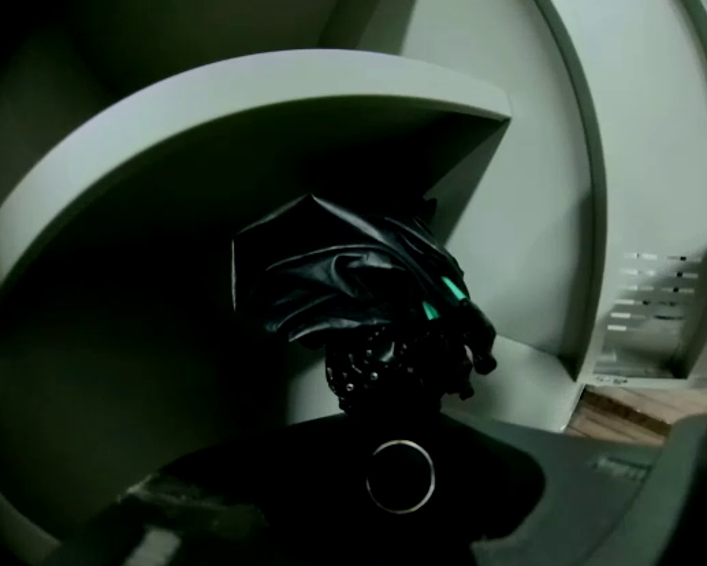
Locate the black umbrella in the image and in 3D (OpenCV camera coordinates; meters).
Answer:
(343, 290), at (-0.004, 0.003, 0.083)

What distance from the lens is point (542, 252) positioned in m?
0.11

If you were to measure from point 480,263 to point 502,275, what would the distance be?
0.078 feet

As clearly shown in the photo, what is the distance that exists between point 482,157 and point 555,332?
0.15 m

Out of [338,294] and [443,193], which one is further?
[443,193]

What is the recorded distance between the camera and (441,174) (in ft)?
0.55

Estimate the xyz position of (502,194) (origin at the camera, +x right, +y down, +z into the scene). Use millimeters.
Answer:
(108, -69, 124)

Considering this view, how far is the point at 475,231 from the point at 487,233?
0.50 inches

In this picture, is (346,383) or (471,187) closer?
(346,383)

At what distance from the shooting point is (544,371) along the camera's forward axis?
112mm

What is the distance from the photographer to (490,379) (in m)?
0.13

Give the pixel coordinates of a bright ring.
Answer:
(398, 477)

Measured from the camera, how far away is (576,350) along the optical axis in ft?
0.32

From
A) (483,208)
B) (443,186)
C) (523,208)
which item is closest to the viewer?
(523,208)

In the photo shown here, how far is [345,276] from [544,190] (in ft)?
0.46

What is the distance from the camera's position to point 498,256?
147 mm

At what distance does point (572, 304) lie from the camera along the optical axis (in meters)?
0.10

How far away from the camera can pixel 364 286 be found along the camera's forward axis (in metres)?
0.08

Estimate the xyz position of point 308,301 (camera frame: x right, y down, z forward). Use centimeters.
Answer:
(-1.9, 0.7, 8.5)
